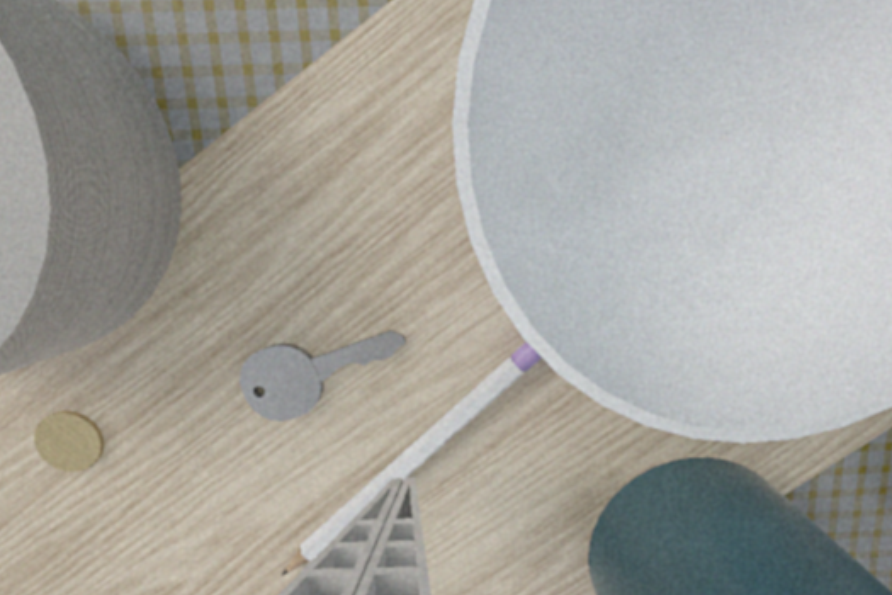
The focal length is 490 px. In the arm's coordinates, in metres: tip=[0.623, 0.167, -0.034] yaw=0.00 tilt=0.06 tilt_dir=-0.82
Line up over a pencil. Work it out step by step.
Pencil: pixel (420, 449)
Going straight down, the gripper lands at: (411, 464)
Gap right in the image ~ 0.003 m
Gap up in the image ~ 0.005 m
Image right, in the arm's axes = (cos(yaw), sin(yaw)) = (cos(0.00), sin(0.00)) = (1.000, 0.000)
Image up, in the arm's axes = (-sin(yaw), cos(yaw)) = (0.000, 1.000)
Move = gap right * image right + gap up * image up = 0.003 * (1.000, 0.000) + 0.005 * (0.000, 1.000) = (0.003, 0.005) m
Goal = tip + move = (0.623, 0.167) + (0.003, 0.005) = (0.626, 0.172) m
Distance to move = sqrt(0.003**2 + 0.005**2) = 0.006 m
Lined up before the move (within 0.02 m)? 0.006 < 0.02, so yes
